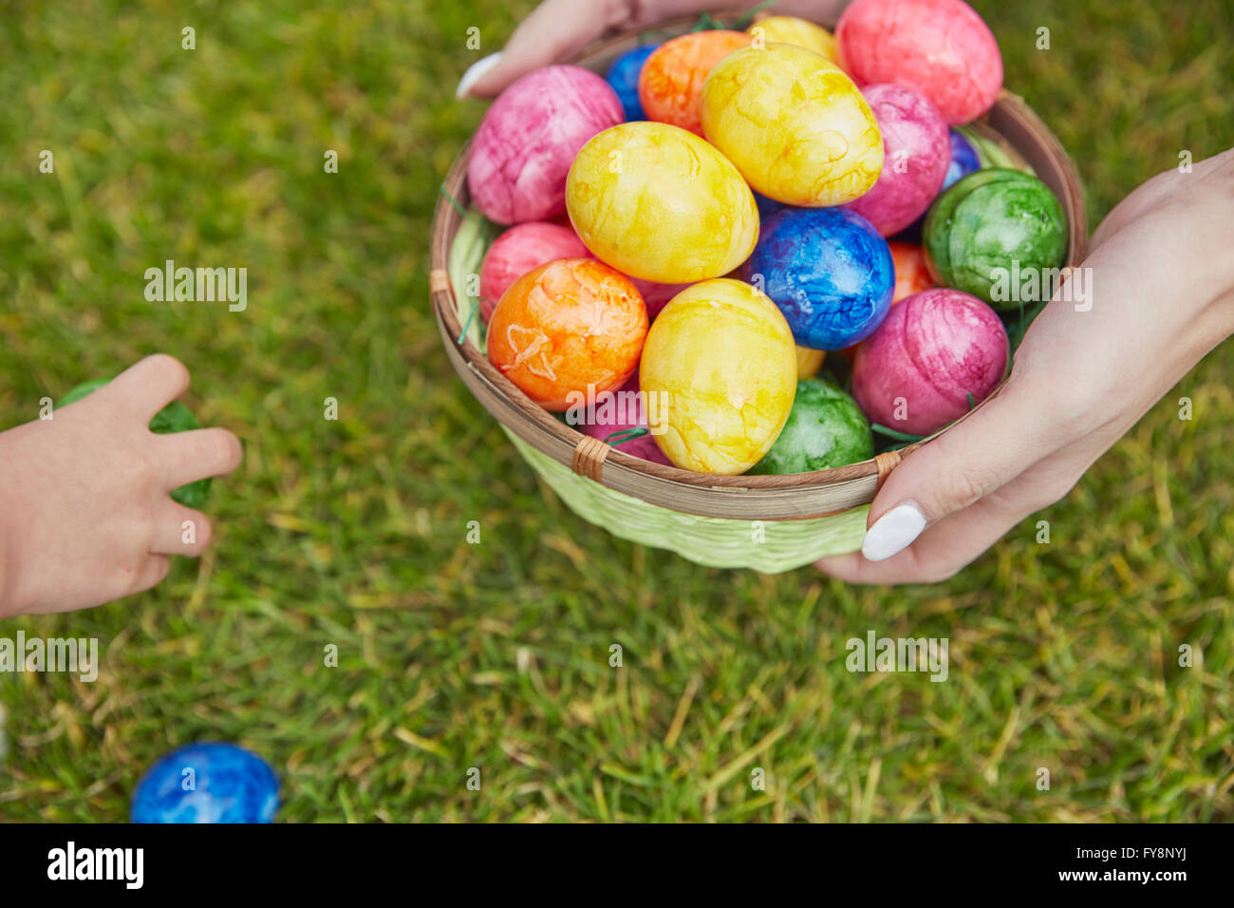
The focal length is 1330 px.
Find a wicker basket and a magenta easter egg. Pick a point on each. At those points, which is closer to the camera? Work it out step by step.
Wicker basket: pixel (682, 493), depth ≈ 37.1 cm
Magenta easter egg: pixel (537, 141), depth ≈ 41.4 cm
Compare the depths: 37.1 < 41.4
Closer: wicker basket
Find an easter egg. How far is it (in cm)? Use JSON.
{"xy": [662, 205], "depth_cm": 37.7}
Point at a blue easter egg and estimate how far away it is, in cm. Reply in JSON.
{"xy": [825, 274], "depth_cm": 39.2}
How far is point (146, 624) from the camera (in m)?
0.487
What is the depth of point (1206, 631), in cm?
48.3
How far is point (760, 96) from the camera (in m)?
0.388
